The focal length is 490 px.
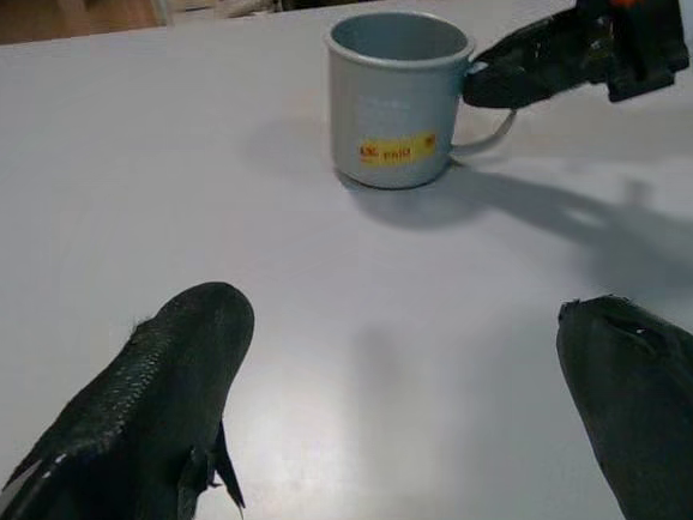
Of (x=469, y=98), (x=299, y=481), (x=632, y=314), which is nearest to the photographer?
(x=632, y=314)

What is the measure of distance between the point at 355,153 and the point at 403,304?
10.8 cm

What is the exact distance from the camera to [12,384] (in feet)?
0.738

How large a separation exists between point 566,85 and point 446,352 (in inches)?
5.84

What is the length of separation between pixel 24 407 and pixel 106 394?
0.191 meters

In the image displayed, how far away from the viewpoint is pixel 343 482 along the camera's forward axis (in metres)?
0.183

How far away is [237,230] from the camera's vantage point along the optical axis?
294mm

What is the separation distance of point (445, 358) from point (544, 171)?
0.168 meters

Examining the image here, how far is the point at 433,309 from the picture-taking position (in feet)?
0.791

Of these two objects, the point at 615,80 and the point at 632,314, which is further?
the point at 615,80

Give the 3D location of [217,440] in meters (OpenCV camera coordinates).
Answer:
(-0.023, 0.032, 0.086)

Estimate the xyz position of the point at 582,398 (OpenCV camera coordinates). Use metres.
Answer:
(0.045, 0.026, 0.091)

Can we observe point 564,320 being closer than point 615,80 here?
Yes

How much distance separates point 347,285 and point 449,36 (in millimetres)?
167

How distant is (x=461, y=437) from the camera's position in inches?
7.52

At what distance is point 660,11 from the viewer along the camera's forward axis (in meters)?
0.210

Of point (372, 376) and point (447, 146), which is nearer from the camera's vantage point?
point (372, 376)

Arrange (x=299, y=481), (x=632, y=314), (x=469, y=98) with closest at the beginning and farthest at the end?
(x=632, y=314), (x=299, y=481), (x=469, y=98)

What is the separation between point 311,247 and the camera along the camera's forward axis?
0.280 m

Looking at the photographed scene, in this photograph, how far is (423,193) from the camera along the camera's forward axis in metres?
0.309

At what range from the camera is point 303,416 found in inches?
8.02

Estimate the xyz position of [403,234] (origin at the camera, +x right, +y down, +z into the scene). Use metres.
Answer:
(0.033, -0.014, 0.283)

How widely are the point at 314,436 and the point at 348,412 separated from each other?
1.7 centimetres
